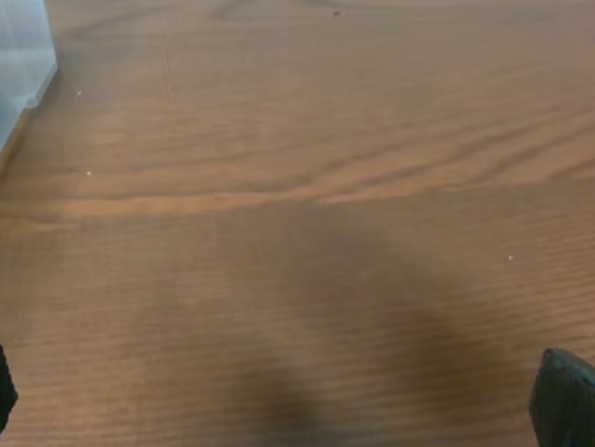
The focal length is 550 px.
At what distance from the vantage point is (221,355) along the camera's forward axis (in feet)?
0.841

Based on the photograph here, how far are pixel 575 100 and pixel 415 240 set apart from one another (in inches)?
7.13

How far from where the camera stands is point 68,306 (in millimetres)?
276

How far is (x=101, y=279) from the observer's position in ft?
0.942

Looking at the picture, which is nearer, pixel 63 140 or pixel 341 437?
pixel 341 437

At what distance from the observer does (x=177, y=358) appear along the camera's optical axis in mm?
255

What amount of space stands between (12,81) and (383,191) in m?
0.279

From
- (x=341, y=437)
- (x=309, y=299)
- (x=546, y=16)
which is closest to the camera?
(x=341, y=437)

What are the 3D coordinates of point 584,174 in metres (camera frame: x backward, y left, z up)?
(-0.334, -0.170, 0.030)

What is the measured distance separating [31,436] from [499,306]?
0.725ft

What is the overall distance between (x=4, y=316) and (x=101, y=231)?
0.068 m

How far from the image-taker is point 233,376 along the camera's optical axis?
0.817ft

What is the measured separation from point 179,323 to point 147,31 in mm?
314

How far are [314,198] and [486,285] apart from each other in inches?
4.15

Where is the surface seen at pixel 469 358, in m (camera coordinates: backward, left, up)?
(-0.254, -0.077, -0.060)

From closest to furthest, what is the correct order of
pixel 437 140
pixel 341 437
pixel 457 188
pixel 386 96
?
1. pixel 341 437
2. pixel 457 188
3. pixel 437 140
4. pixel 386 96

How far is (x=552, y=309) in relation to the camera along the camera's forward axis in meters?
0.271

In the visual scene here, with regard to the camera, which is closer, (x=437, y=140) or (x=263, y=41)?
(x=437, y=140)

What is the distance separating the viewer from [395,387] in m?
0.245

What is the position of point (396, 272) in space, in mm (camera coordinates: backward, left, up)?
(-287, -51, -25)

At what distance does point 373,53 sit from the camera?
436 millimetres

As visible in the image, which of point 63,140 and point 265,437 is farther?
point 63,140

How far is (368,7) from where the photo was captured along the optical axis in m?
0.492
